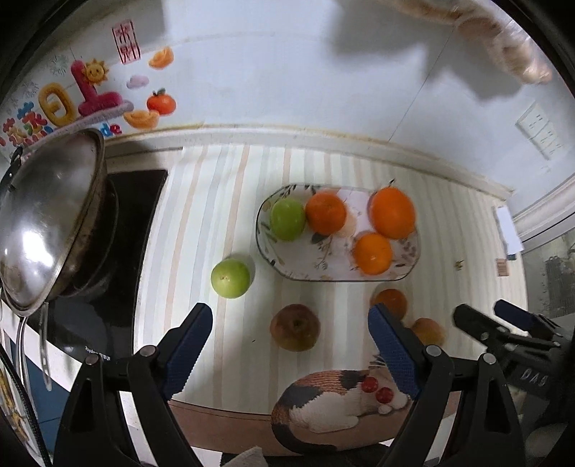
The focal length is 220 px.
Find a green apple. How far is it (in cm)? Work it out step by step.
Location: (288, 220)
Endpoints: (287, 197), (287, 241)
Span in pixels = 241 − 197 = 44 px
True span ≈ 6.3 cm
Depth = focal length × true span / span in pixels = 220 × 6.3 / 44 = 31.5 cm
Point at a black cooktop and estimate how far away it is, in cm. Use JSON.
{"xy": [133, 222], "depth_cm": 32.8}
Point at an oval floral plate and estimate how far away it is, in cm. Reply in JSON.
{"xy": [323, 268], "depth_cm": 32.8}
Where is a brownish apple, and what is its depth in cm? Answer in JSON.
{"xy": [294, 327], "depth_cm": 25.6}
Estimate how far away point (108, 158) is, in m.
0.378
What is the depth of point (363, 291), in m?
0.333
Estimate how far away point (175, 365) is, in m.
0.069
